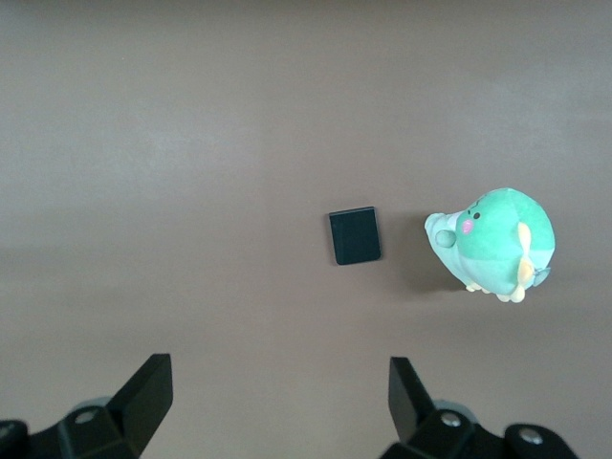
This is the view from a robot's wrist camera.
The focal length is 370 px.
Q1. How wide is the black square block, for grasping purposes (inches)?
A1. That'd be about 2.7 inches.

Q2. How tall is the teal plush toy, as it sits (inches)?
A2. Its top is 7.4 inches up.

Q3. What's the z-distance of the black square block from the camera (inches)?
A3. The depth is 23.1 inches.

